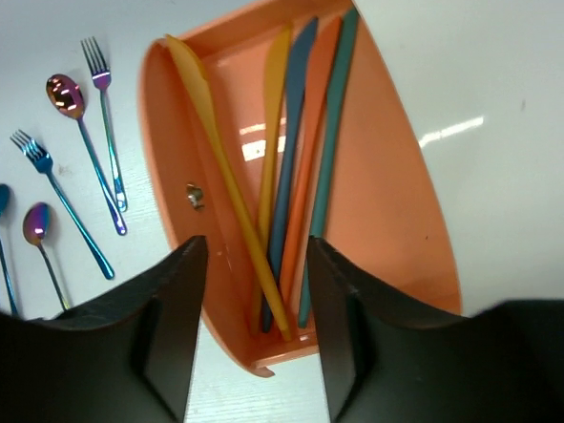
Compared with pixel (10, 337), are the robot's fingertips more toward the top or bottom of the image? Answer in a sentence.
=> The robot's fingertips are nearer the top of the image than pixel (10, 337).
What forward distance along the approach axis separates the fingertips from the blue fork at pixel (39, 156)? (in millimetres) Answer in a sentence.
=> Counting only the direction the gripper points, the blue fork at pixel (39, 156) is ahead of the jaw tips by 249 millimetres.
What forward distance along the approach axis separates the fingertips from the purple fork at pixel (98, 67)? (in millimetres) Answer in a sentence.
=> Counting only the direction the gripper points, the purple fork at pixel (98, 67) is ahead of the jaw tips by 325 millimetres.
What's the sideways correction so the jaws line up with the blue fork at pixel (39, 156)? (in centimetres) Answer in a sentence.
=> The side offset from the fingertips to the blue fork at pixel (39, 156) works out to 26.5 centimetres left.
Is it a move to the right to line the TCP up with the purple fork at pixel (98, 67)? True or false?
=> False.
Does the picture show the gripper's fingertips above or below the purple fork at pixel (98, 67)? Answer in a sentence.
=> The gripper's fingertips appear below the purple fork at pixel (98, 67) in the picture.
